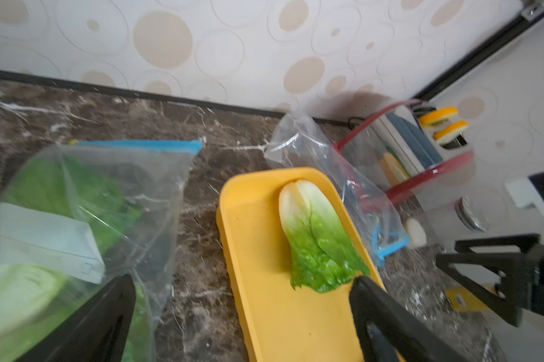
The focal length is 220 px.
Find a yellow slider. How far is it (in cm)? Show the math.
Pixel: (433, 118)
Edges: (419, 122), (457, 110)
Size in pixels = sqrt((457 - 419)**2 + (122 - 110)**2) = 40 px
Physical size ~ 7.7 cm
Distance = focal length * physical size / size in pixels = 220 * 7.7 / 40 = 42.4 cm
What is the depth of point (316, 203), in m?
0.389
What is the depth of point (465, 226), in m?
0.441
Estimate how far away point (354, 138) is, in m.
0.534
